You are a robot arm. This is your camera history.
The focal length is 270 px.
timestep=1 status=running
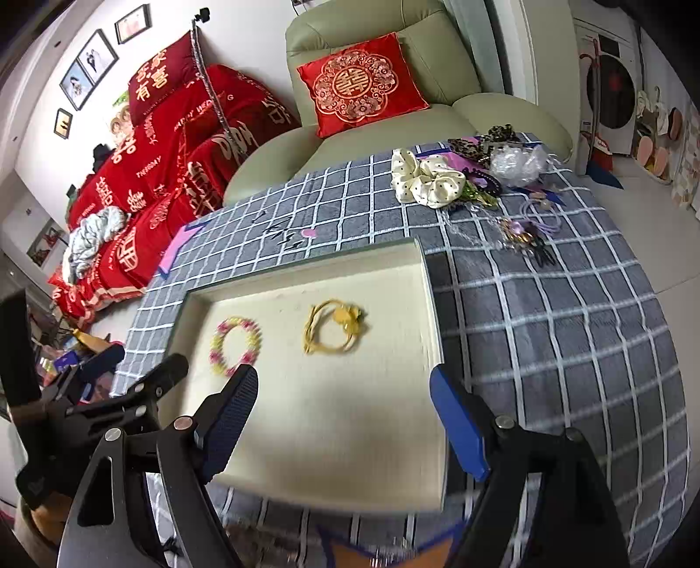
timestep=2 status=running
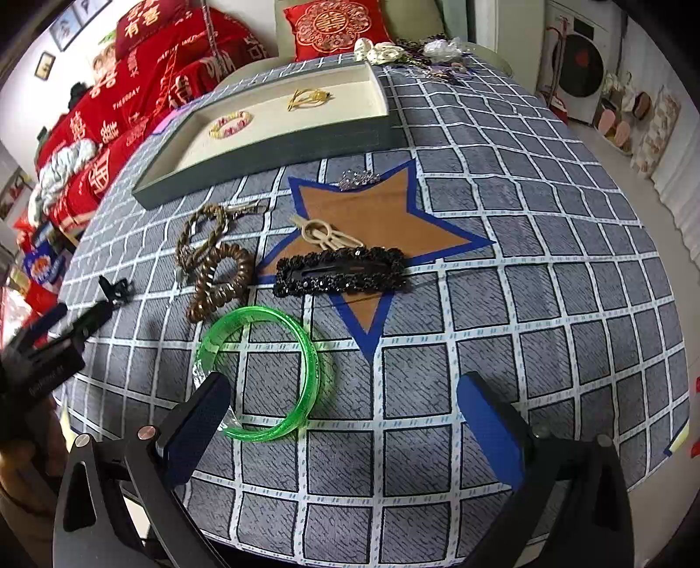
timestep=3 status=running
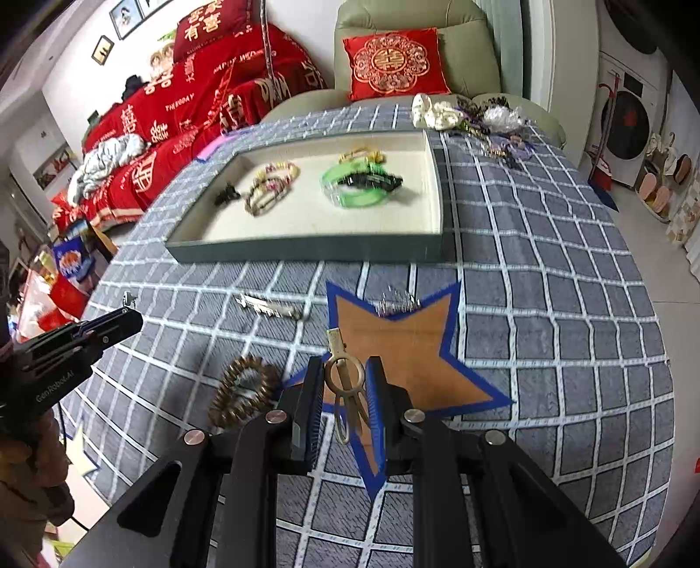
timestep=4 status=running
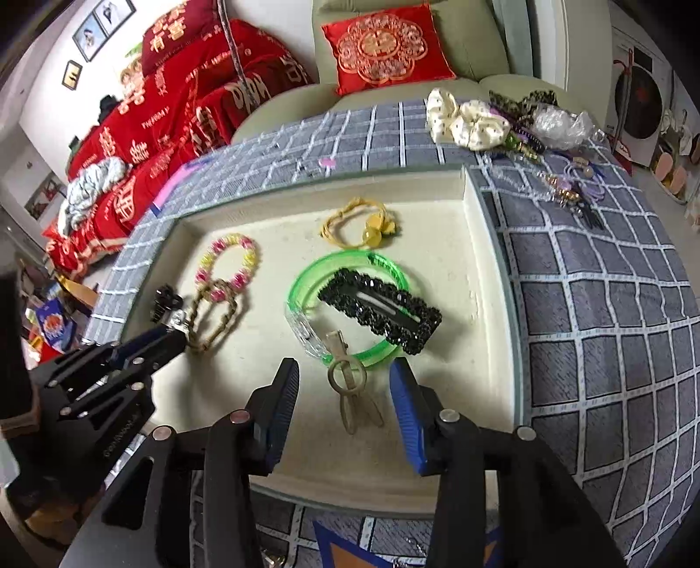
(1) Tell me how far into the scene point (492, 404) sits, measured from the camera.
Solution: 0.115 m
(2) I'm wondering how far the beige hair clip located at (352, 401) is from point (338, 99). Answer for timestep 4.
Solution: 0.922 m
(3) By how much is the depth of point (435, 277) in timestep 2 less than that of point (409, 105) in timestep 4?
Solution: 0.160 m
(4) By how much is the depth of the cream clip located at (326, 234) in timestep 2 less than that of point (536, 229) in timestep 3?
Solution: 0.035 m
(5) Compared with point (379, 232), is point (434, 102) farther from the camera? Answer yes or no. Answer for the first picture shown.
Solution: Yes
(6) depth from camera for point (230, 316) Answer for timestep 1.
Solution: 0.295 m
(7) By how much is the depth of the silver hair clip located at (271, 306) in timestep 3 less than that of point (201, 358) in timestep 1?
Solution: 0.063 m
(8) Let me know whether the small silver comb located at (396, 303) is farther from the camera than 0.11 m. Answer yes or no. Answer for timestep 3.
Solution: Yes
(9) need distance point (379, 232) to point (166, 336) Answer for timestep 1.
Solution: 0.327 m
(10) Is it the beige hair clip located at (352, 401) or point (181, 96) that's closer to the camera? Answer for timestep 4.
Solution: The beige hair clip located at (352, 401)
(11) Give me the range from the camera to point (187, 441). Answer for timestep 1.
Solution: 0.065 m
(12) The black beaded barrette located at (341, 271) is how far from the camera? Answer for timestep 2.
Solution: 0.155 m
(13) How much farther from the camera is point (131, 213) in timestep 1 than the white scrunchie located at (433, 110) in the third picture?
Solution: 1.108 m
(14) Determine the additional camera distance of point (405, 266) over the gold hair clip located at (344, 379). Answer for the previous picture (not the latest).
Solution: 0.092 m
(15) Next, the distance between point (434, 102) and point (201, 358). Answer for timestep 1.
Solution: 1.039 m
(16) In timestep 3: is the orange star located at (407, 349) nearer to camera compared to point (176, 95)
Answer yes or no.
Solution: Yes
